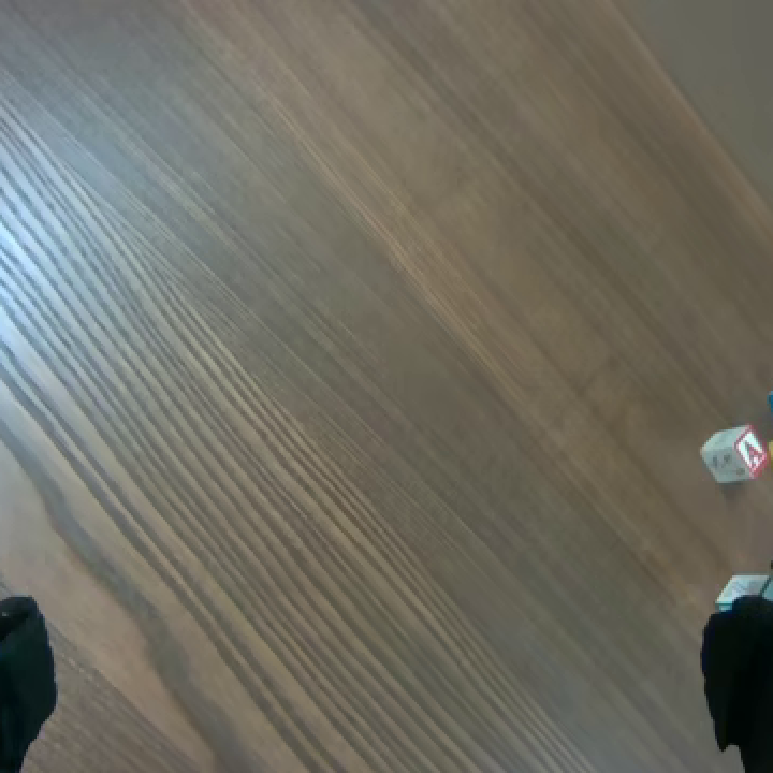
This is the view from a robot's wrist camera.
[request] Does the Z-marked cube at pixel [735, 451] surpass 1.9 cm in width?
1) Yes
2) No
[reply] 1) Yes
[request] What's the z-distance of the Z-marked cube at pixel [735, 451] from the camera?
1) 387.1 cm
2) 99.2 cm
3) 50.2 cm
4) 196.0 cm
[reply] 3) 50.2 cm
